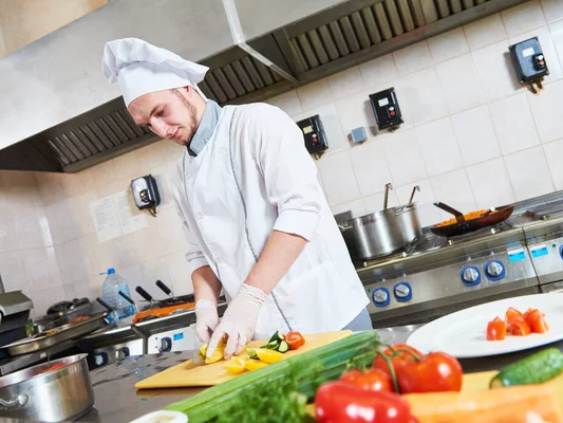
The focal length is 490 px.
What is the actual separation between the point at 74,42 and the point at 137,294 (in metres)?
1.60

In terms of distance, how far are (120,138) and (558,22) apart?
253 cm

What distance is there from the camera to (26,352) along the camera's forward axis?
2.50 meters

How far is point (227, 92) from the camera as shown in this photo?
9.48 ft

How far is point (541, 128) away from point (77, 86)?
235 centimetres

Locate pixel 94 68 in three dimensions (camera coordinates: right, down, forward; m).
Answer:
(-0.95, -0.73, 2.53)

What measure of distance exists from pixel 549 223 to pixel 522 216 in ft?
1.32

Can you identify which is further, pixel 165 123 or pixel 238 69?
pixel 238 69

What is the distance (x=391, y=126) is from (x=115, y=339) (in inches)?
72.4

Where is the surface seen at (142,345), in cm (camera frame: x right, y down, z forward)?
(-71, 68, 253)

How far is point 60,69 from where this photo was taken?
2.63 metres

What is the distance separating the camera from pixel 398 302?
1999 millimetres

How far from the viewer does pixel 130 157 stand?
10.8 ft

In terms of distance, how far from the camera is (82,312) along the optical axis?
326cm

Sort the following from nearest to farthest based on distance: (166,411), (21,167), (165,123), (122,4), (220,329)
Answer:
(166,411), (220,329), (165,123), (122,4), (21,167)

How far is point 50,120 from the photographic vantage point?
8.78 ft

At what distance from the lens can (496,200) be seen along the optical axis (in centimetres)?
248

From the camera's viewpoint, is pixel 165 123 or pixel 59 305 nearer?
pixel 165 123

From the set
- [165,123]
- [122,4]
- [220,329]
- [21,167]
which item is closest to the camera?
[220,329]

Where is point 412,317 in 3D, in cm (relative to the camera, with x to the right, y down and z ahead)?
(53, 43, 199)

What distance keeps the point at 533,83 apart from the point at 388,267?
4.01 ft

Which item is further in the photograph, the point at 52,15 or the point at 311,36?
the point at 52,15

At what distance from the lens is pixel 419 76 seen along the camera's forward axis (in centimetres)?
256
